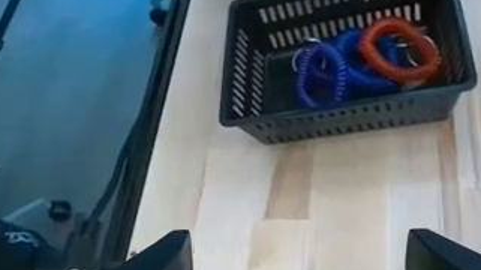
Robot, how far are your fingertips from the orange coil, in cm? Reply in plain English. Straight-line range from the fingertips to the orange coil: 25.6 centimetres.
